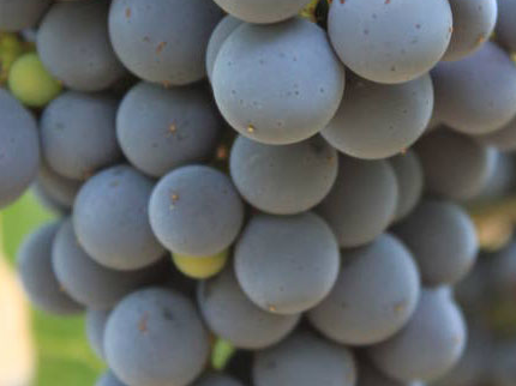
The estimated width of the dark blue grape seen at (277, 80) is 0.5 in.
In terms of distance to the camera, between the dark blue grape seen at (277, 80) and the green unripe grape seen at (33, 82) the larger belongs to the green unripe grape.
Measured in 3D, the distance from the dark blue grape seen at (277, 80) to the green unripe grape seen at (33, 82) is 1.6 in.
